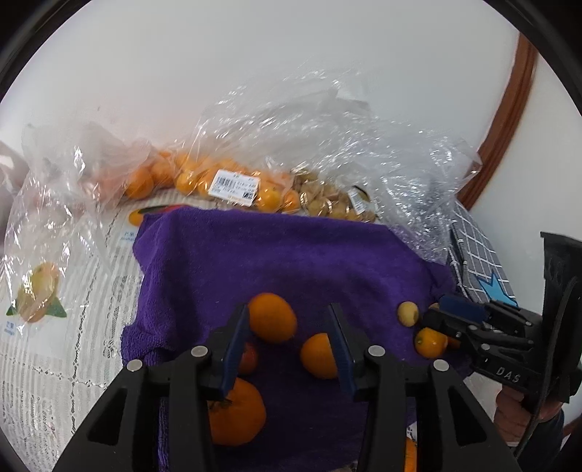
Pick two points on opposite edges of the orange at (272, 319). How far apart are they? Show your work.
Physical size ≈ 3.4 cm
Edge pixels: (269, 293), (275, 343)
Size in pixels = √((275 − 269)² + (343 − 293)²) = 50 px
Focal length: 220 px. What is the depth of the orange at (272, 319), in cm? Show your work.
Depth = focal length × physical size ÷ size in pixels = 220 × 3.4 ÷ 50 = 15.0 cm
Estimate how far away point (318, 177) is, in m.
0.30
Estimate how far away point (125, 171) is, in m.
0.19
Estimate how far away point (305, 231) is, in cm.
23.3
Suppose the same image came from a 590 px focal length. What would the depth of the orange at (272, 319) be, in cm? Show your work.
Depth = focal length × physical size ÷ size in pixels = 590 × 3.4 ÷ 50 = 40.1 cm
